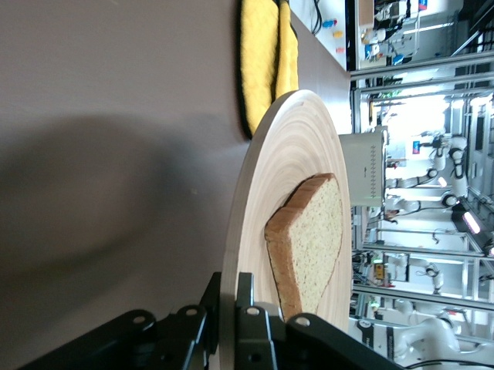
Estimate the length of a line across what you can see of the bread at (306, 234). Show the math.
True span ≈ 10.4 cm
Endpoints: (297, 189), (320, 298)
Apparent span = √((320 − 297)² + (298 − 189)²) = 111 px
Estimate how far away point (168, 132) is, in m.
0.288
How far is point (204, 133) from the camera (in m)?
0.346
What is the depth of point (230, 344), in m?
0.131
